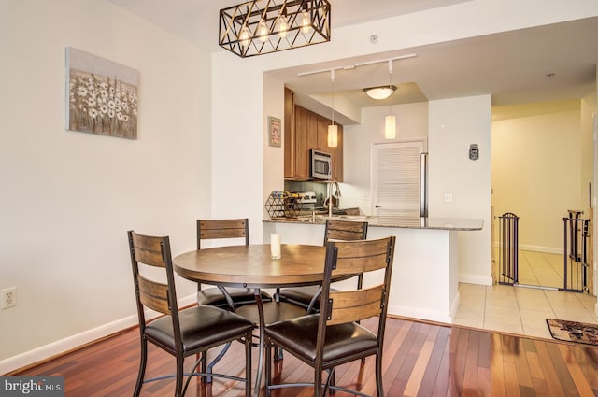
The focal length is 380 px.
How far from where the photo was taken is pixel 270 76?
12.1 ft

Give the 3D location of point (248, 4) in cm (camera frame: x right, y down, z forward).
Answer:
(-29, -112, 219)

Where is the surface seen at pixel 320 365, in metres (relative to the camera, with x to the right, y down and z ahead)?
(0.08, 0.66, 1.50)

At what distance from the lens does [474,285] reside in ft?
14.7

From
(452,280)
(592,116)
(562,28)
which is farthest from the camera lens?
(592,116)

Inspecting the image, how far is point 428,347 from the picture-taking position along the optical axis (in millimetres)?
2596

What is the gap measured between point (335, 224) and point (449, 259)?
112 centimetres

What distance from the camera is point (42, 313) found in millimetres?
2402

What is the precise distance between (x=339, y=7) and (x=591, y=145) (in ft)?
11.8

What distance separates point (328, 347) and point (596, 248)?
3.27 meters

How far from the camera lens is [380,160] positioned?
6020mm

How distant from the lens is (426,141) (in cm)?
565

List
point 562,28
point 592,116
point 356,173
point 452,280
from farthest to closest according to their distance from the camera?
point 356,173, point 592,116, point 452,280, point 562,28

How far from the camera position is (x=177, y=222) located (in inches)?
135

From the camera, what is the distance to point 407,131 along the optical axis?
577cm

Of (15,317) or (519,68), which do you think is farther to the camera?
(519,68)

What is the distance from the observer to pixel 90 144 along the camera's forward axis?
8.80ft

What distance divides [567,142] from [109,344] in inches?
289

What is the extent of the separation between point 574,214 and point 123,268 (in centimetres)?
660

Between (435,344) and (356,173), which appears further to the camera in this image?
(356,173)

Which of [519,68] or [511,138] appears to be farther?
[511,138]

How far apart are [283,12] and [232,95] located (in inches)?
70.3

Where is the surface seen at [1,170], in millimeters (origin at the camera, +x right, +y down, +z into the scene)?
(-1719, -162, 2189)
